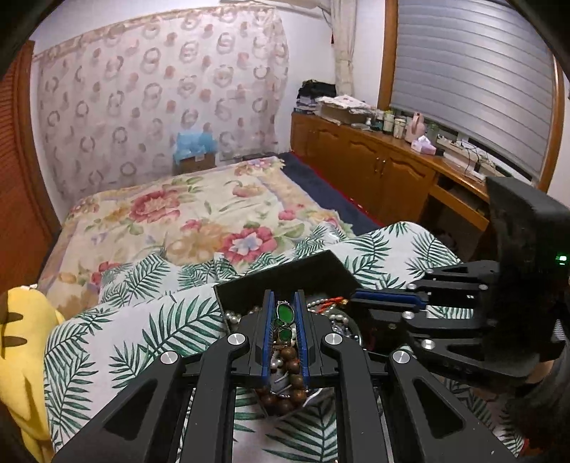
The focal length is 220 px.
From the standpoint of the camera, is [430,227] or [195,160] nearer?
[430,227]

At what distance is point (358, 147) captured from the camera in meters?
1.405

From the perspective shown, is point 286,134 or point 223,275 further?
point 286,134

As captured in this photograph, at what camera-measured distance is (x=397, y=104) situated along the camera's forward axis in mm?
1396

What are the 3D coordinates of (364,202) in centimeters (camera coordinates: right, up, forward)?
(58.9, 29.6, 153.1)

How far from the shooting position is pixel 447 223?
1.245 metres

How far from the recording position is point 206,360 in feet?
0.218

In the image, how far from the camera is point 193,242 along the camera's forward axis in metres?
0.715

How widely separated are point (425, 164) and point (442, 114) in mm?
617

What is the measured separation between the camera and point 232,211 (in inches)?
34.86

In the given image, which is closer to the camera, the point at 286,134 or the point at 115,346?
the point at 115,346

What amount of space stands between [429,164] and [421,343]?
125.2 cm

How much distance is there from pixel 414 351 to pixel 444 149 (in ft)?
5.496

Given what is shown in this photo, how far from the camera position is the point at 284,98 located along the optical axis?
178.5cm

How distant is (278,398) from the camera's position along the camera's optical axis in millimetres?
138

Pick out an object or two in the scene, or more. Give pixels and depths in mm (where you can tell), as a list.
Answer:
- yellow plush toy (21, 342)
- black open box (285, 276): 220 mm
- green-stone necklace (284, 313)
- wooden cabinet (374, 171): 1352 mm
- floral bed cover (200, 213): 868 mm

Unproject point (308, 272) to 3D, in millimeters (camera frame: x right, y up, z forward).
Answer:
(25, -32, 232)

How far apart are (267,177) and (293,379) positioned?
1.110 metres
